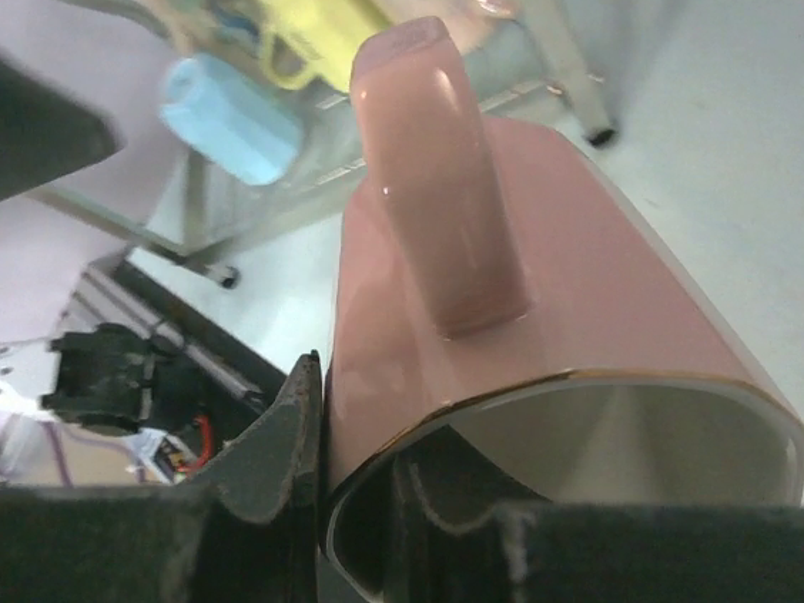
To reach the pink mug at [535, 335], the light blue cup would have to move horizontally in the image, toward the right.
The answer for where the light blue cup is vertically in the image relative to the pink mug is up.
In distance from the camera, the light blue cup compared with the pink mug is farther.
